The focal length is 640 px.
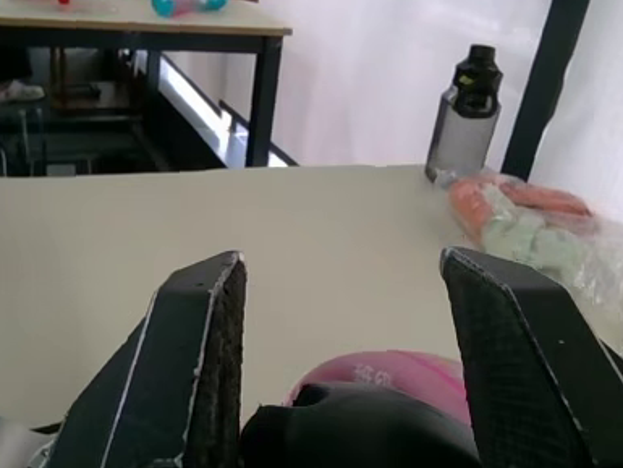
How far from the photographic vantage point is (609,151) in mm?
953

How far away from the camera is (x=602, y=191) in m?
0.964

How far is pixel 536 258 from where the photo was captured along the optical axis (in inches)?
27.59

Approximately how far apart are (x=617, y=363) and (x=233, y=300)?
48 mm

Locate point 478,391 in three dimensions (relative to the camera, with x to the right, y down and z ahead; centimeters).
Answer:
(2.3, 2.2, 8.8)

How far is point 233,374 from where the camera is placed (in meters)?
0.084

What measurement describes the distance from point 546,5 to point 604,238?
0.509 meters

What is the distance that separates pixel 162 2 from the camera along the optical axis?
57.18 inches

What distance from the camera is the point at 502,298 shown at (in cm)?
7.9

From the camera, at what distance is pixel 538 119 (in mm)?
1045

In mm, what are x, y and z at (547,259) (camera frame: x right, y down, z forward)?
(256, 28, 696)

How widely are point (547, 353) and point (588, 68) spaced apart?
1.025m

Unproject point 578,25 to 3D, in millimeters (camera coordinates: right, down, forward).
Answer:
(410, -322, 982)

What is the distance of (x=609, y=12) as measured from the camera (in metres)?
0.940

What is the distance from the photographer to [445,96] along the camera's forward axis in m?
0.901
